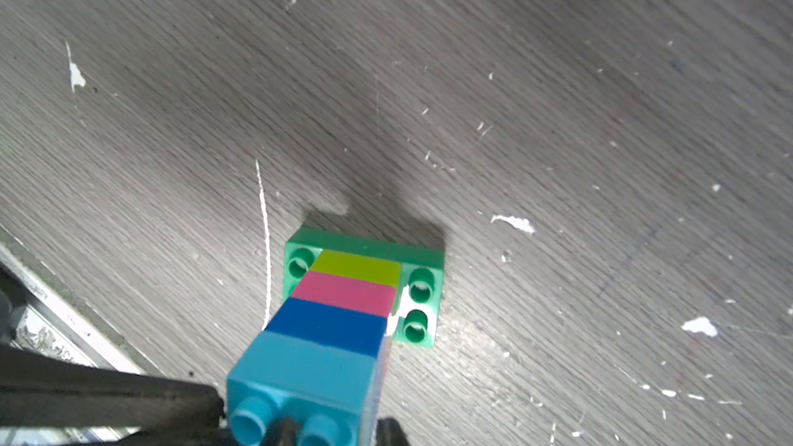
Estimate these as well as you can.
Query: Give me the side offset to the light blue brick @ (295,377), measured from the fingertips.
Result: left: 0.012 m
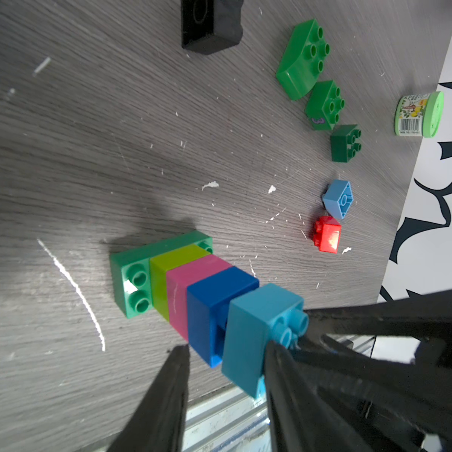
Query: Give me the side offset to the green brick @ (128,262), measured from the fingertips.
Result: left: 0.052 m
